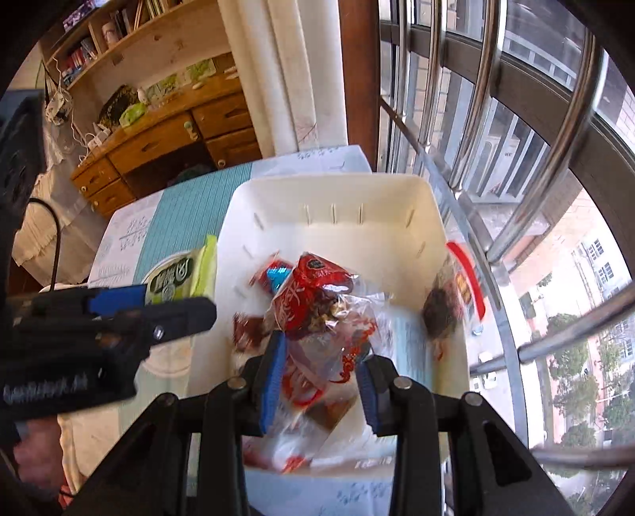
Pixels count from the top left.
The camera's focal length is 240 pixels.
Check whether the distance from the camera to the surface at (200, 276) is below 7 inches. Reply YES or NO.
YES.
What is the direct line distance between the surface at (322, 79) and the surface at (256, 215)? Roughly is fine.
Approximately 10 inches.
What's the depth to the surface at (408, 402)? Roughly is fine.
Approximately 3 inches.
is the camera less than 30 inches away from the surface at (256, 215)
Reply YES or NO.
YES.
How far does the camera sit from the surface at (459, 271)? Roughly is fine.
Approximately 7 inches.
